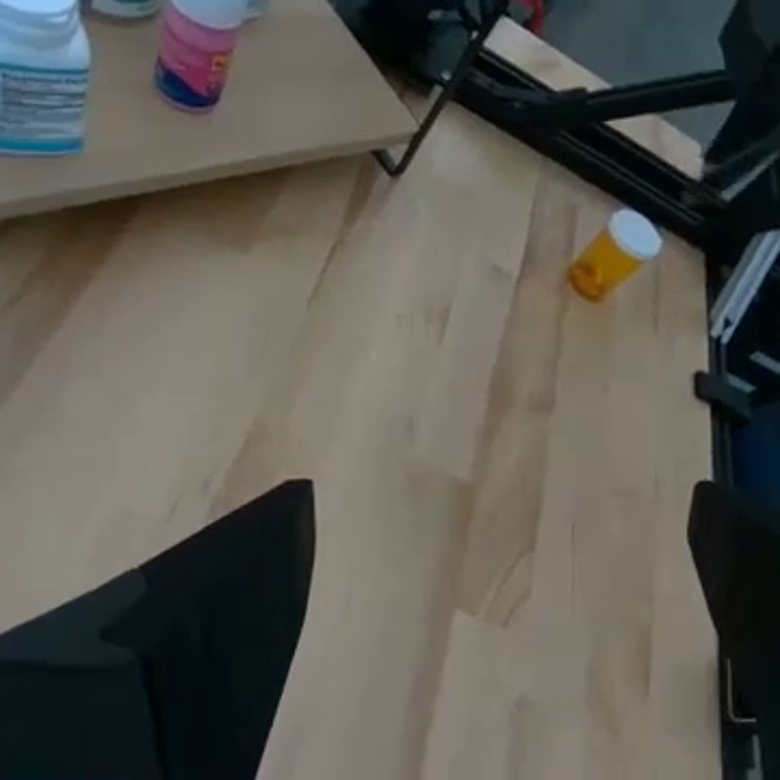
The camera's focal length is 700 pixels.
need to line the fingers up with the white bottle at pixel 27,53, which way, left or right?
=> Left.
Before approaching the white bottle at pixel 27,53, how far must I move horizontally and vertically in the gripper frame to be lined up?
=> 194 mm left / 93 mm up.
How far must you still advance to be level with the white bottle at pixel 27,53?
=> 237 mm.
